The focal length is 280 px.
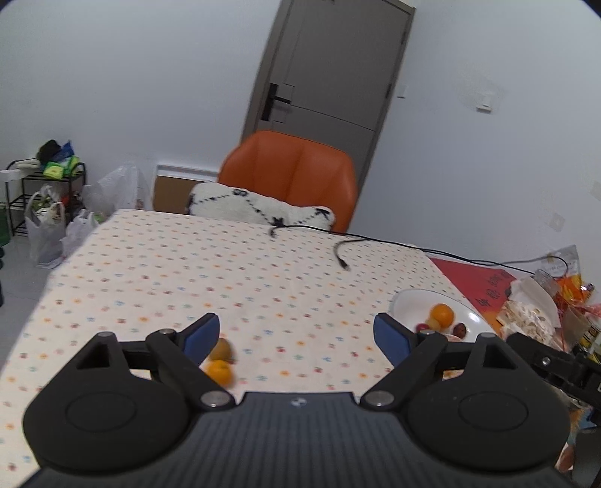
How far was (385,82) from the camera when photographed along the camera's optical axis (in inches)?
61.68

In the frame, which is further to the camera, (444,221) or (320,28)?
(320,28)

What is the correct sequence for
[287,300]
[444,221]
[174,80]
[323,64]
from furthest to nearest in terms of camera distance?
[323,64], [174,80], [444,221], [287,300]

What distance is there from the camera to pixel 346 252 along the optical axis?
1.832ft

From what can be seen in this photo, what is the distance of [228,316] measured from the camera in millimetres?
312

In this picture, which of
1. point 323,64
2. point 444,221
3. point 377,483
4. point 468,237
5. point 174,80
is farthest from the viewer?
point 323,64

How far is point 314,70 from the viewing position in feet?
4.743

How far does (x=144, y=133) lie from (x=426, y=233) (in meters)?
1.685

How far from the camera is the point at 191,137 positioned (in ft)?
4.898

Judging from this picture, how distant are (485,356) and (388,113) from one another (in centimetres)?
192.2

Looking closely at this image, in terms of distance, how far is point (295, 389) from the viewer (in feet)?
0.812

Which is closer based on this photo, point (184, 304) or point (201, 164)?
point (184, 304)

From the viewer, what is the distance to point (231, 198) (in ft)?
2.798

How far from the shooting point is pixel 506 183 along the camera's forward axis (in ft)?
2.785

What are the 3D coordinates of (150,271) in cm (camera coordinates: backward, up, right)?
(-33.8, -2.7, -19.9)

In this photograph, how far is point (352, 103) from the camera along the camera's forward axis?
160.4 centimetres

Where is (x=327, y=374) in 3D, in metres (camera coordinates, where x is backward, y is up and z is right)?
(-0.274, -0.130, 0.030)

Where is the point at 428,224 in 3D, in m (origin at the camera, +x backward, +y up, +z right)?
(-1.280, 0.132, 0.643)

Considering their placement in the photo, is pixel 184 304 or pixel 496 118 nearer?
pixel 184 304

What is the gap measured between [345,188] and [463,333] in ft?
2.103

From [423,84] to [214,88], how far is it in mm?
1228

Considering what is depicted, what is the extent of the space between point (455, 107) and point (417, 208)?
57.9 centimetres

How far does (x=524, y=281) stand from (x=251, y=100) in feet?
5.195
